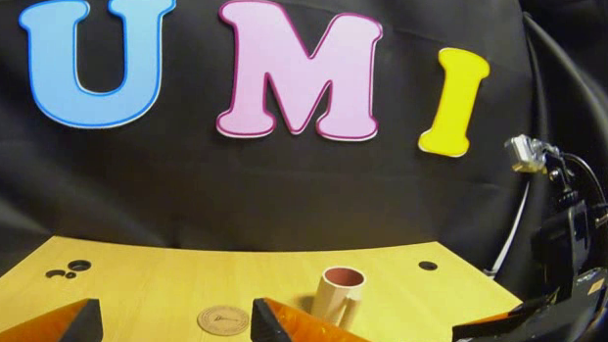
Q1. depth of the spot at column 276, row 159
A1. 66.3 cm

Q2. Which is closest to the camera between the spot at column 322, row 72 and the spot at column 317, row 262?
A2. The spot at column 322, row 72

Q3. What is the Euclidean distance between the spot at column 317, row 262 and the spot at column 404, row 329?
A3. 31.2 cm

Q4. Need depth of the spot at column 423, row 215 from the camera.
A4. 83.4 cm

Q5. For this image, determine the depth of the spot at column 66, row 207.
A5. 55.2 cm

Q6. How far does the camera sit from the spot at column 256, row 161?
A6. 65.1 cm

